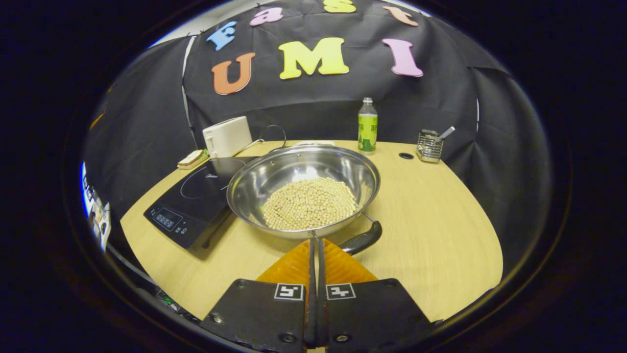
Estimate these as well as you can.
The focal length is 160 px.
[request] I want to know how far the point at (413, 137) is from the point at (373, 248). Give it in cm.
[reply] Roughly 74 cm.
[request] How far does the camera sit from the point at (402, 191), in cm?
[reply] Roughly 32 cm.
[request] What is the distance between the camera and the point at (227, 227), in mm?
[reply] Roughly 250 mm.
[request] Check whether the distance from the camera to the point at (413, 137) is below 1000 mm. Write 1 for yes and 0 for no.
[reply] 1
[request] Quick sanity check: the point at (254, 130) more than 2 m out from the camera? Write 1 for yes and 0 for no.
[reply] 0
